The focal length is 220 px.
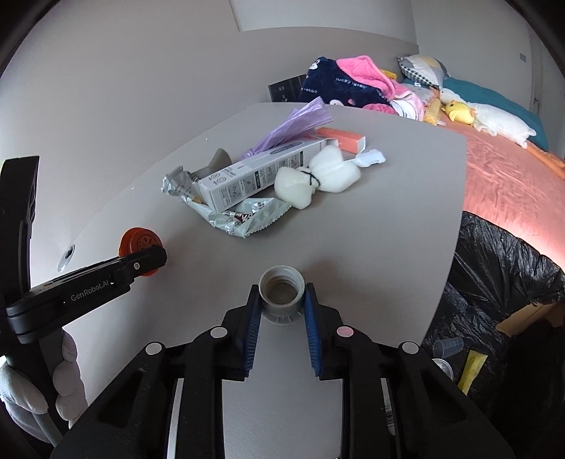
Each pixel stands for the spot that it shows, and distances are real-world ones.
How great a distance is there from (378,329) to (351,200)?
0.375ft

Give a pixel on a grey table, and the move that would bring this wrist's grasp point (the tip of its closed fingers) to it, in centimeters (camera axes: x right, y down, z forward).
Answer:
(388, 219), offset (8.6, -5.1, 3.4)

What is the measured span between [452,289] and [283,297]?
389 mm

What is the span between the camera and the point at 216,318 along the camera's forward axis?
13.9 cm

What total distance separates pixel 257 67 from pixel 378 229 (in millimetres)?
531

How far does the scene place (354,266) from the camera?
0.14 m

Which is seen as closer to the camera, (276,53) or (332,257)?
(332,257)

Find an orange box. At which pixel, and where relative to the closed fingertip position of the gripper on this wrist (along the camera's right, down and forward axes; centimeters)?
[341, 138], offset (6.9, -15.5, 10.6)

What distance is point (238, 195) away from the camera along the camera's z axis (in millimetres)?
186

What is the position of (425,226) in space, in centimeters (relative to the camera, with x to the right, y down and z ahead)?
(11.7, -0.9, 15.1)

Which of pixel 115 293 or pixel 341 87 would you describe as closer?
pixel 115 293

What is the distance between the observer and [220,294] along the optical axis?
152mm

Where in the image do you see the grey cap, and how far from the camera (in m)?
(281, 295), 0.125 m

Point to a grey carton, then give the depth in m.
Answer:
(261,177), 0.192 m

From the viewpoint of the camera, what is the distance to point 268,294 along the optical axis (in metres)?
0.12

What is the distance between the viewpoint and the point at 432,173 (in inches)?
7.40

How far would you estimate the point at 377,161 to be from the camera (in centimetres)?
18.9

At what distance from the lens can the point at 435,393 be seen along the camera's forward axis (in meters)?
0.04

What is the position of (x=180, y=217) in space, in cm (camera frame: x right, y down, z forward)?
(-11.7, -2.3, 22.6)

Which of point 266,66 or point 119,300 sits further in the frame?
point 266,66

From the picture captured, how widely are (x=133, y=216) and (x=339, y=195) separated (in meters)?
0.28
